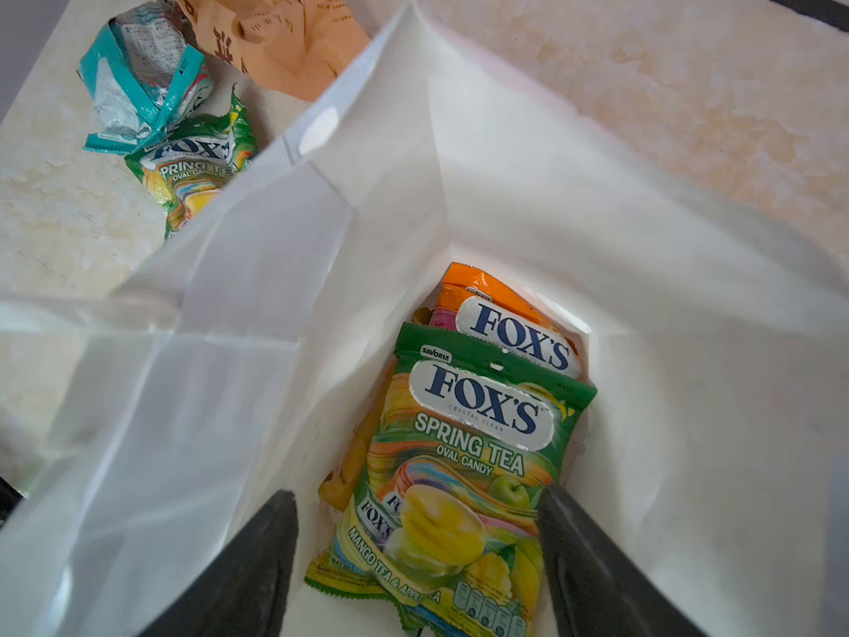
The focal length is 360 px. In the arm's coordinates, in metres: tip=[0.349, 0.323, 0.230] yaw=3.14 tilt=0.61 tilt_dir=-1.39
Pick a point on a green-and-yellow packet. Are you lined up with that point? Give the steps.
Green-and-yellow packet: at (467, 441)
Going straight down, the gripper lands at: (439, 414)
Gap right in the picture ≈ 0.017 m
Gap up in the picture ≈ -0.015 m
Picture right, in the arm's axes = (cos(yaw), sin(yaw)) = (cos(3.14), sin(3.14)) = (-1.000, 0.002)
Picture up, in the arm's axes = (-sin(yaw), cos(yaw)) = (-0.002, -1.000)
Move = gap right × picture right + gap up × picture up = 0.017 × (-1.000, 0.002) + (-0.015) × (-0.002, -1.000) = (-0.017, 0.015) m
Target = tip + move = (0.349, 0.323) + (-0.017, 0.015) = (0.332, 0.338) m
Distance to move = √((-0.017)² + 0.015²) = 0.023 m
Lined up (within 0.02 m)? 0.023 ≥ 0.02, so no
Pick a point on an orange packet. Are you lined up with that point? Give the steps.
Orange packet: at (477, 287)
Going straight down, the gripper lands at: (439, 414)
Gap right in the picture ≈ 0.029 m
Gap up in the picture ≈ 0.083 m
Picture right, in the arm's axes = (cos(yaw), sin(yaw)) = (cos(3.14), sin(3.14)) = (-1.000, 0.002)
Picture up, in the arm's axes = (-sin(yaw), cos(yaw)) = (-0.002, -1.000)
Move = gap right × picture right + gap up × picture up = 0.029 × (-1.000, 0.002) + 0.083 × (-0.002, -1.000) = (-0.029, -0.083) m
Target = tip + move = (0.349, 0.323) + (-0.029, -0.083) = (0.320, 0.240) m
Distance to move = √((-0.029)² + (-0.083)²) = 0.088 m
Lined up (within 0.02 m)? 0.088 ≥ 0.02, so no
